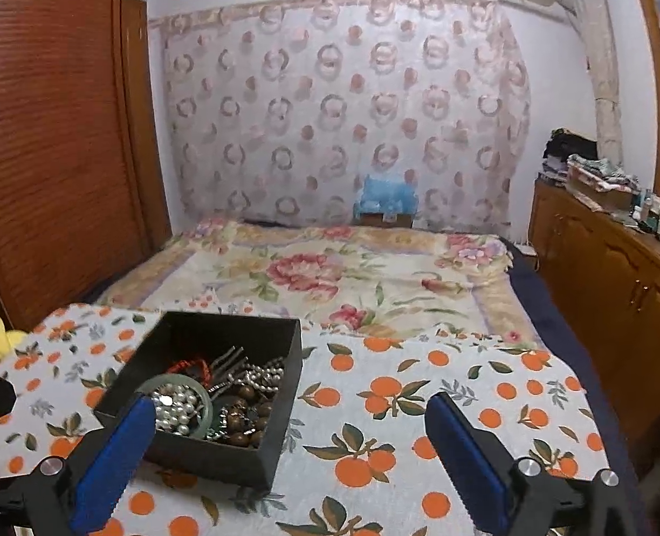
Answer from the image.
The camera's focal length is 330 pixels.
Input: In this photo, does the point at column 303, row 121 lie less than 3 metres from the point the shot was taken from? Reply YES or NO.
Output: YES
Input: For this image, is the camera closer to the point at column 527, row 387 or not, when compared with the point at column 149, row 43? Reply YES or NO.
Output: YES
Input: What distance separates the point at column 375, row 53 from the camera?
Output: 1.67 metres
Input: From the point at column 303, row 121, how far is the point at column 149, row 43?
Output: 1.27 metres
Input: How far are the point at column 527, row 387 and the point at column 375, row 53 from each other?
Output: 1.98 metres
